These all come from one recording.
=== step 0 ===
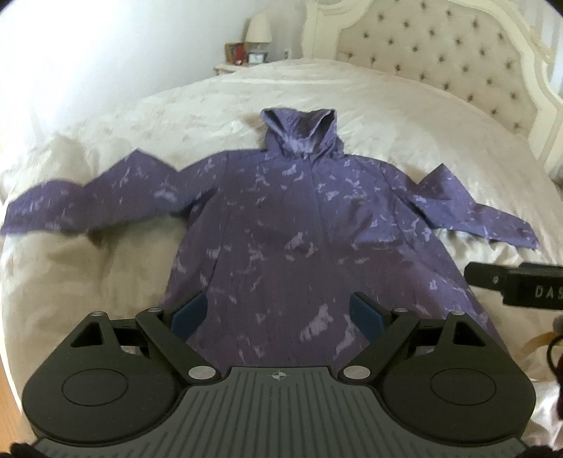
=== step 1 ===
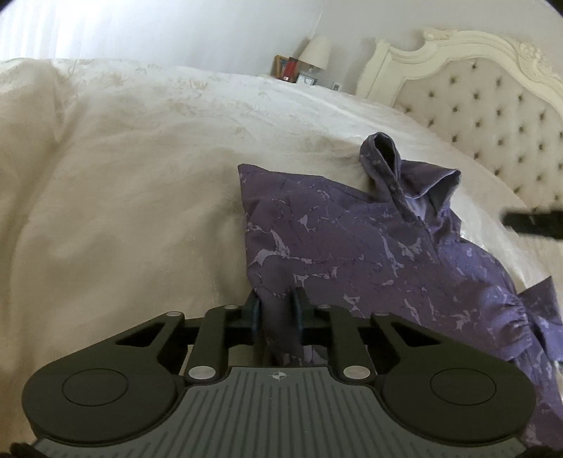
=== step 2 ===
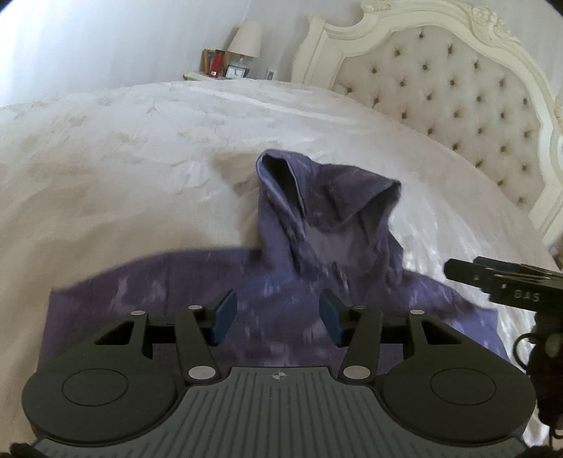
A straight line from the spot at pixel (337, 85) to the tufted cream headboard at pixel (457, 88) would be 0.630 metres long.
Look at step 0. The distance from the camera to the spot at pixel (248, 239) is 0.376 metres.
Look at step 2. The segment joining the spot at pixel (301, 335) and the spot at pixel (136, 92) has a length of 0.620 metres.
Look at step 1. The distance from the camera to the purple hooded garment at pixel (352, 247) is 0.199 metres.
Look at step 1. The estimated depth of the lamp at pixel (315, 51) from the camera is 1.359 metres.
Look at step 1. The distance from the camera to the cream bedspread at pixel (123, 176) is 0.191 metres.
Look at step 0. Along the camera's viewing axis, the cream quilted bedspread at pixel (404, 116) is 0.841 metres out.
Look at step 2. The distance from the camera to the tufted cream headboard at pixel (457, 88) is 0.863 metres.
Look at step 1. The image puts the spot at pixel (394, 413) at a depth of 0.044 metres.
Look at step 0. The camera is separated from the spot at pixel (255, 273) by 0.326 metres.
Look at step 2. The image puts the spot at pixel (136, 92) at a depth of 0.485 metres.
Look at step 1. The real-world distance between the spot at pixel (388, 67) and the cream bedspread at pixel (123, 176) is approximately 1.579 metres.
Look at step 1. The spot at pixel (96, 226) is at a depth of 0.147 metres.
